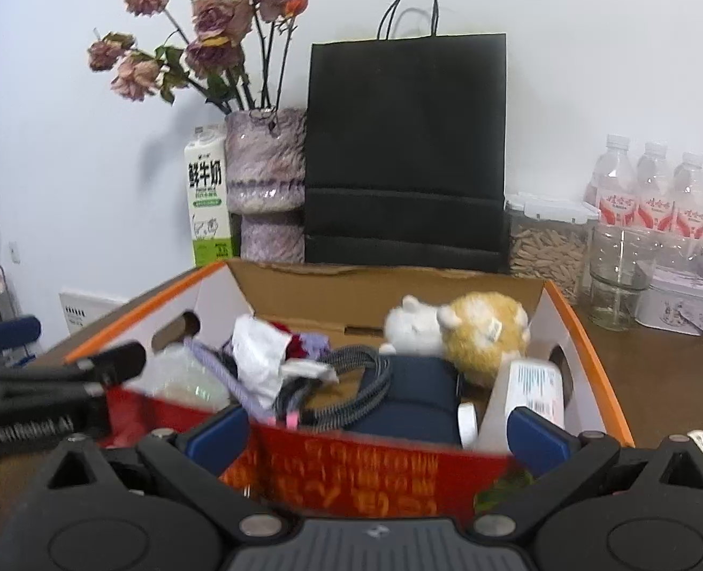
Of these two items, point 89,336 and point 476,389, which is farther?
point 89,336

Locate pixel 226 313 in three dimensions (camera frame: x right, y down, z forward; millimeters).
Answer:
(-128, 27, 392)

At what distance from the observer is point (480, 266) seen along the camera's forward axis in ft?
1.546

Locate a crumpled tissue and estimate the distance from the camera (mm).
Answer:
(261,351), 278 mm

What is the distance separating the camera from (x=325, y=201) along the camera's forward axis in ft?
1.705

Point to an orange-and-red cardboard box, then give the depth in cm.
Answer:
(368,480), 16.7 cm

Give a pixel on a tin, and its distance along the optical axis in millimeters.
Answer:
(673, 298), 368 millimeters

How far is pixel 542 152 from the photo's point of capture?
19.77 inches

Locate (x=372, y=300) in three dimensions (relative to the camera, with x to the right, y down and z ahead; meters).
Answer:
(0.021, 0.015, 0.390)

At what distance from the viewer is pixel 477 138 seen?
0.421 m

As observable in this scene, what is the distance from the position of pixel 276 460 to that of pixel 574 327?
213mm

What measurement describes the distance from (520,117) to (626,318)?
1.023ft

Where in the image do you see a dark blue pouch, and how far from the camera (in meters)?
(411,400), 0.246 meters

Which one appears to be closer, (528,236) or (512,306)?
(512,306)

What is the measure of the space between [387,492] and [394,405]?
0.076 metres

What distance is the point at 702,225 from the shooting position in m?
0.391

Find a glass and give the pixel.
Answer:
(614, 282)

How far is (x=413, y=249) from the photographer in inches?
19.59

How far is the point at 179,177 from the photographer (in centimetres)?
74.1

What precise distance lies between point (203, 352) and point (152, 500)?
0.222 m

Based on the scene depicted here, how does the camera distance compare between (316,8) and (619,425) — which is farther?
(316,8)

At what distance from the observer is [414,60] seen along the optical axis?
0.427 meters

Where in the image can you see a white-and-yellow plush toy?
[465,330]
